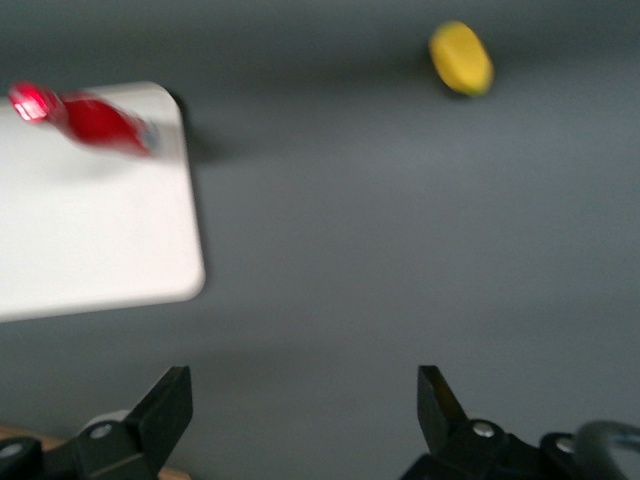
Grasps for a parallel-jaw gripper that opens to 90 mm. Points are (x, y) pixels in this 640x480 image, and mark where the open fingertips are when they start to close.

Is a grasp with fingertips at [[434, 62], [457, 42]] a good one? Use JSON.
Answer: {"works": false, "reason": "too_narrow"}

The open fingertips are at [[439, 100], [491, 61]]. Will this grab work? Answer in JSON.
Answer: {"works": true}

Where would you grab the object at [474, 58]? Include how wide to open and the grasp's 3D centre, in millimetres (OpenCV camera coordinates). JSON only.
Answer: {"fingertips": [[419, 69], [486, 50]], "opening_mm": 87, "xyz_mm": [159, -223, 474]}

